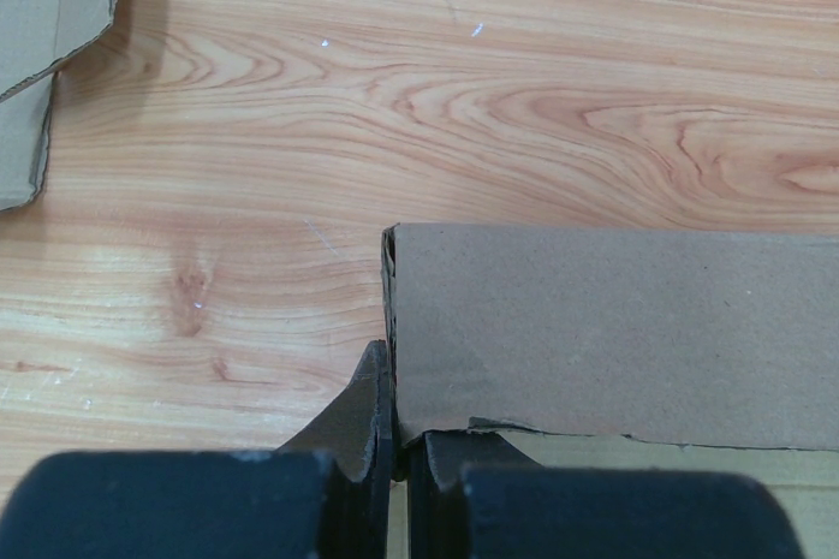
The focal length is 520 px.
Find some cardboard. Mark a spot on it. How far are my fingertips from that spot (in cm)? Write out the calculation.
Where the fingertips would meet: pixel (401, 354), depth ≈ 14.9 cm
Cardboard: pixel (716, 339), depth ≈ 10.8 cm
Forward = object depth - fingertip depth = 10.8 - 14.9 = -4.1 cm
Right of the fingertips ≈ 6.7 cm
Down from the fingertips ≈ -0.8 cm
Total distance = sqrt(forward^2 + right^2 + down^2) = sqrt((-4.1)^2 + 6.7^2 + (-0.8)^2) = 7.9 cm
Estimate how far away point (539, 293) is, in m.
0.107
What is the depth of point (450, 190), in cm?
20.6
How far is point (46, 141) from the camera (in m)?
0.208
